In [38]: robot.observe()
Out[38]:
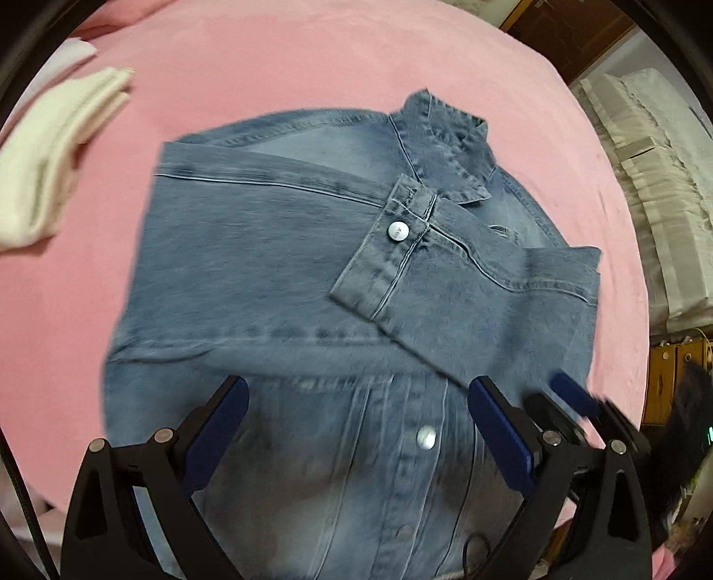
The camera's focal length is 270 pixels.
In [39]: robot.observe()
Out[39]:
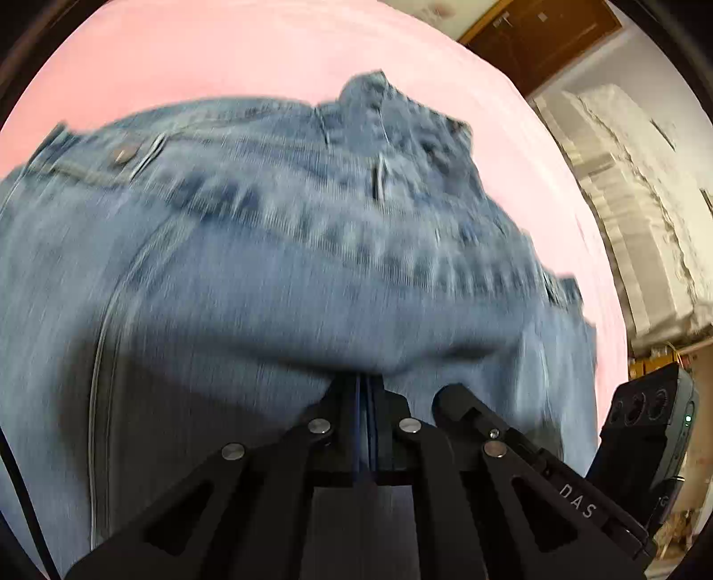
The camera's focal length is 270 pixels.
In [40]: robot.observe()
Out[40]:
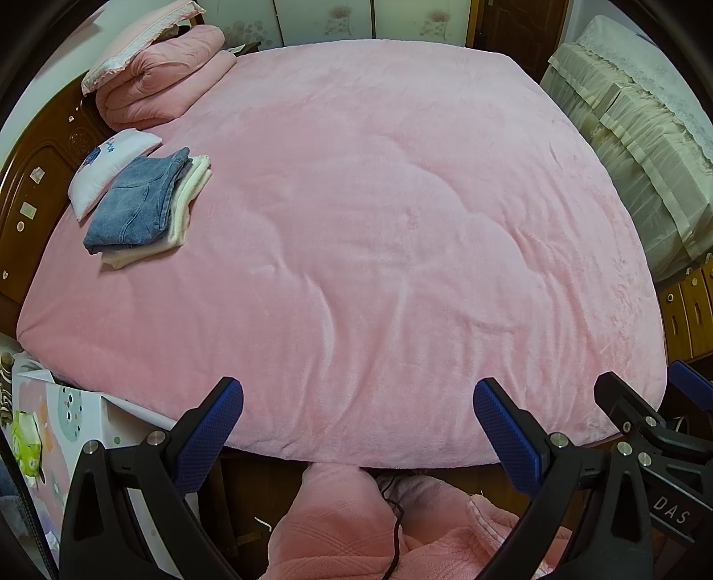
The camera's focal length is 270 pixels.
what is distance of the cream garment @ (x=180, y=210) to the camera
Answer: 45.7 centimeters
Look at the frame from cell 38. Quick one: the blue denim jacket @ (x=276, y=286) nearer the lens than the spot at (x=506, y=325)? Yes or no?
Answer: yes
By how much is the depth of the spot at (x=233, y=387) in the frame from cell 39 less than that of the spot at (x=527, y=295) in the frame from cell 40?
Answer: 28.6 centimeters
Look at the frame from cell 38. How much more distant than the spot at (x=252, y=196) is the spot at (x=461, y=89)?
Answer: 11.2 centimeters
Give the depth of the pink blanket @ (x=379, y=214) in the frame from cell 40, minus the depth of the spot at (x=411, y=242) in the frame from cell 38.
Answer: 23.8 centimeters
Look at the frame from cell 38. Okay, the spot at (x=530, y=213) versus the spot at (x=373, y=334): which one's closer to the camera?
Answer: the spot at (x=373, y=334)
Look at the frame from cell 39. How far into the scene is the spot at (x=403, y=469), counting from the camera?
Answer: 6.4 centimeters
